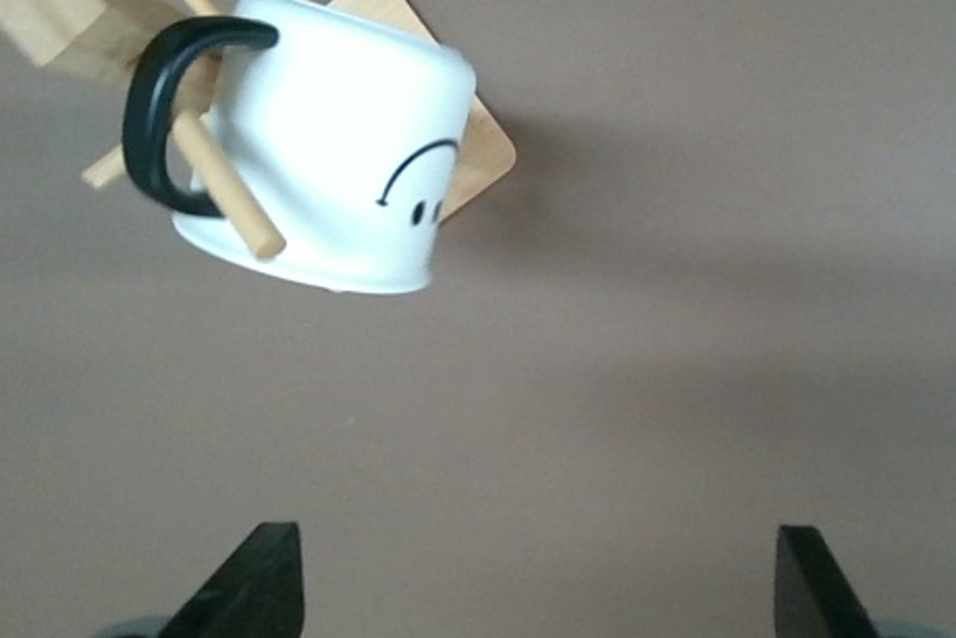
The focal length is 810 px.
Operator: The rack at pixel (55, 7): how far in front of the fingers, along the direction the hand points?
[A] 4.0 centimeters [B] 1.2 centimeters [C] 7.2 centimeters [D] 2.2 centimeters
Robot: [C] 7.2 centimeters
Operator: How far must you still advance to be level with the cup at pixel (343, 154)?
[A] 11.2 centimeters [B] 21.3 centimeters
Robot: [A] 11.2 centimeters
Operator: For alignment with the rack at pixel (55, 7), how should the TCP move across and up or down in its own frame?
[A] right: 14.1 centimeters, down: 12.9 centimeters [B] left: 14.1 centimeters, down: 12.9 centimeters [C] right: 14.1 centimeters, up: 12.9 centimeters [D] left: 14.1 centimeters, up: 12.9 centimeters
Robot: [D] left: 14.1 centimeters, up: 12.9 centimeters
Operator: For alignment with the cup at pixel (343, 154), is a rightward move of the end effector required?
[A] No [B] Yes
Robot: [A] No
